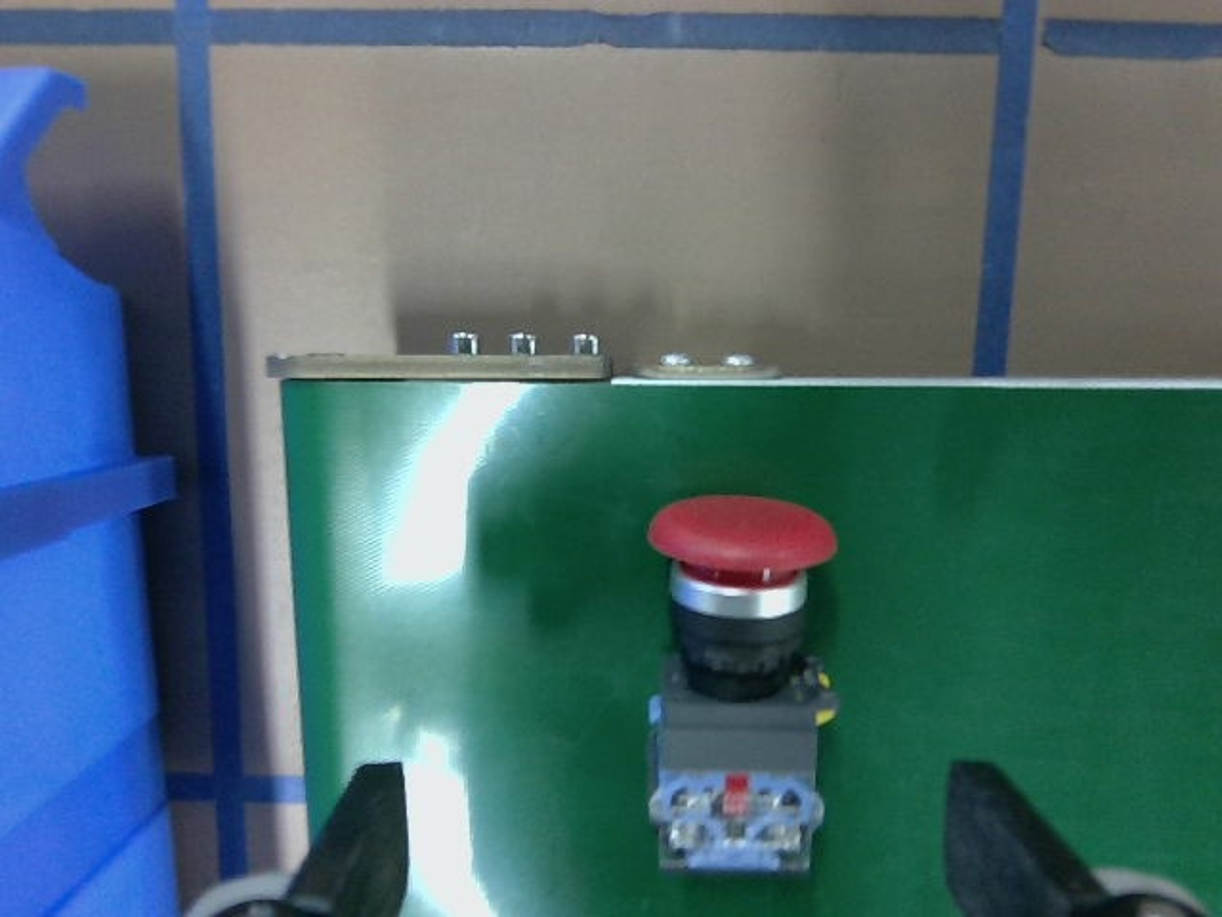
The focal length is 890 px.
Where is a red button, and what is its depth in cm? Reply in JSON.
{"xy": [715, 533], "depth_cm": 19.8}
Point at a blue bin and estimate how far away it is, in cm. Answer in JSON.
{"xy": [86, 849], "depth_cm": 25.0}
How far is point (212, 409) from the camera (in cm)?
27.9
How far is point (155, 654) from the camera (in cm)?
29.1
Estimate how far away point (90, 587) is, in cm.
25.2
